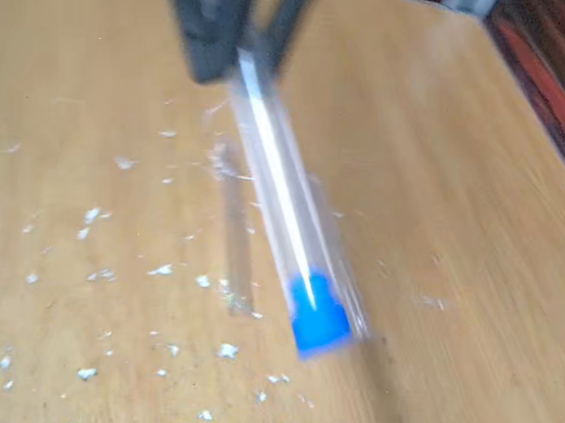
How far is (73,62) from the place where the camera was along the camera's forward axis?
485 mm

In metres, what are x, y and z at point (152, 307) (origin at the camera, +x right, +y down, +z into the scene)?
(-0.077, 0.057, 0.380)

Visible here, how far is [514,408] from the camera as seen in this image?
16.14 inches

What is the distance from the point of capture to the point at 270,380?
1.219ft

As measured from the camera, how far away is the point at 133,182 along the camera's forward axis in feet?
1.42

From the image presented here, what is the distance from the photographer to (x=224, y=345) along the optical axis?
377 mm

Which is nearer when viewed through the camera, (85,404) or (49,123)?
(85,404)

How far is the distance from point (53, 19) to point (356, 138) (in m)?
0.28

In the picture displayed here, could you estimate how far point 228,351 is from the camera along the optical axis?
0.37 metres

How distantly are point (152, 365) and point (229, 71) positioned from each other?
0.22 m

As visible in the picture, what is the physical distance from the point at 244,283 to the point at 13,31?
0.27m

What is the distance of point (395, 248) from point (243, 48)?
316mm

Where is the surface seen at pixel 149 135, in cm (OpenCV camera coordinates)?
(-9.7, -5.7, 46.5)

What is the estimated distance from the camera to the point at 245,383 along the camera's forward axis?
36.5cm

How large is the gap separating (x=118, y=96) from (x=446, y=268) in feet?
1.01

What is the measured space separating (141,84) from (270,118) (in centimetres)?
33.4

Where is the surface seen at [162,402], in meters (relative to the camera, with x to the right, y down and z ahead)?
(-0.064, 0.104, 0.346)

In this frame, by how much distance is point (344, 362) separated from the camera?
393 millimetres

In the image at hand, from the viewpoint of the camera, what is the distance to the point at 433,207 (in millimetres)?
523
